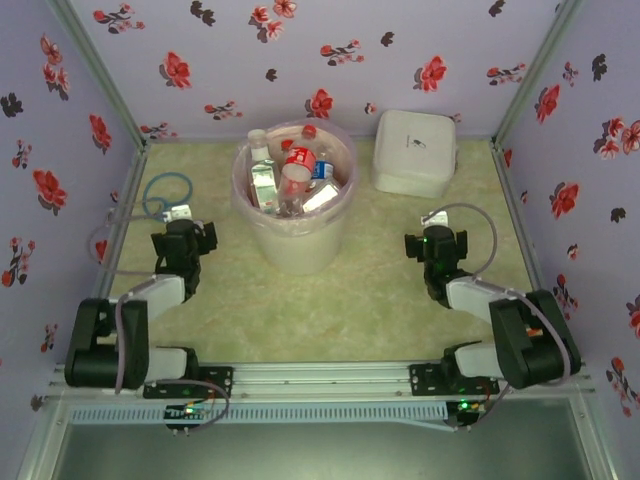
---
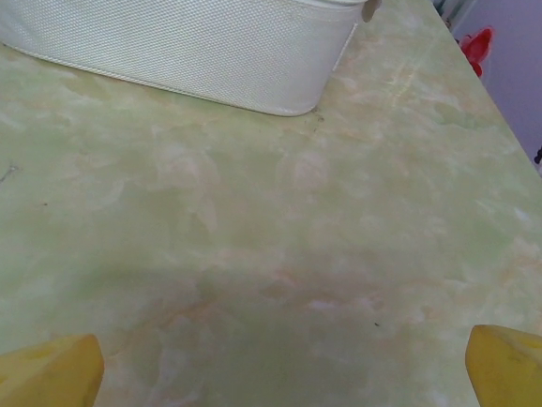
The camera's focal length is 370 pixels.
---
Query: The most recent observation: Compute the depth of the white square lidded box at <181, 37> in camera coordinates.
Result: 19.9 cm
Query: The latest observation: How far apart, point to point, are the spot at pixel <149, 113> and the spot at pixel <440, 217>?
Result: 19.3 cm
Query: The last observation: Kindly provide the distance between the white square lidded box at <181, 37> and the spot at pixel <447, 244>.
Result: 19.6 cm
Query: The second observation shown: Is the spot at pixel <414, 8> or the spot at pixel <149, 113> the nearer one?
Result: the spot at pixel <149, 113>
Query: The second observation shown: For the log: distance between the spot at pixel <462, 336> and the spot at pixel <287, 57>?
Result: 17.8 cm
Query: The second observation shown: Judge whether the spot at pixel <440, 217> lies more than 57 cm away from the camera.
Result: no
